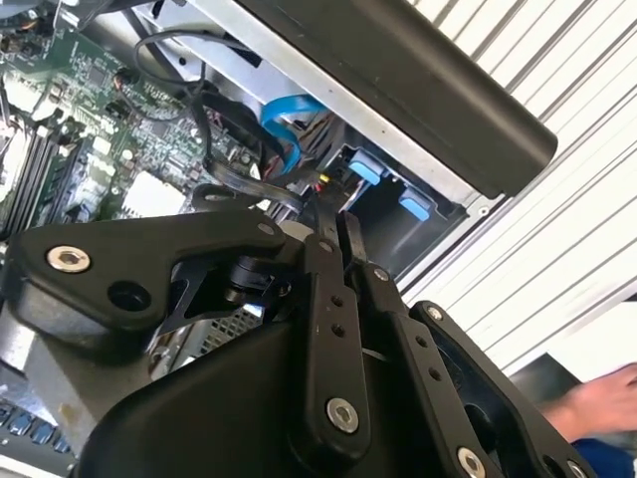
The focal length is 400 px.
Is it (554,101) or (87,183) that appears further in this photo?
(87,183)

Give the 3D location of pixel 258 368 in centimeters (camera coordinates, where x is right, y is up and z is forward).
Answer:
(-1.1, -2.5, 7.5)

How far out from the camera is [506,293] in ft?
1.336

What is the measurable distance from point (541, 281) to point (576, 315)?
6.7 cm

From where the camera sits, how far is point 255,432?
6.4 cm

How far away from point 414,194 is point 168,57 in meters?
0.238

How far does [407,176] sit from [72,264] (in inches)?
5.96

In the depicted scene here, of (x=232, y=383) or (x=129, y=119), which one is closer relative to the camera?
(x=232, y=383)

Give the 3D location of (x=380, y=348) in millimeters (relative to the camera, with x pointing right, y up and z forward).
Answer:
(16, -28, 99)

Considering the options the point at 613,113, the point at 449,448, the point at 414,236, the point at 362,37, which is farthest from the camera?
the point at 613,113

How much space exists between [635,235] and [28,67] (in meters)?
0.548

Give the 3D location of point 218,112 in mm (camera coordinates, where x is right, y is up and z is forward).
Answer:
(-79, 101, 317)

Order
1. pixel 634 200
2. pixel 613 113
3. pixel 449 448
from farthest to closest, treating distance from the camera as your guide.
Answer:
1. pixel 634 200
2. pixel 613 113
3. pixel 449 448

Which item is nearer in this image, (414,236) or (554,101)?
(414,236)

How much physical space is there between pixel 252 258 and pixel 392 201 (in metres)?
0.191

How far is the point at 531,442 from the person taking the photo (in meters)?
0.082

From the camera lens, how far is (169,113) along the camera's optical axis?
32.3 cm

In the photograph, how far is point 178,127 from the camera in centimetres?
32.8

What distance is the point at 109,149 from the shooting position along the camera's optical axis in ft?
1.126

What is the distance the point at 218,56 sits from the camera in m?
0.225

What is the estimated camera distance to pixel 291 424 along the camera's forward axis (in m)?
0.066

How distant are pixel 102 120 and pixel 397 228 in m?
0.263

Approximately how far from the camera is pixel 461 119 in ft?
0.539
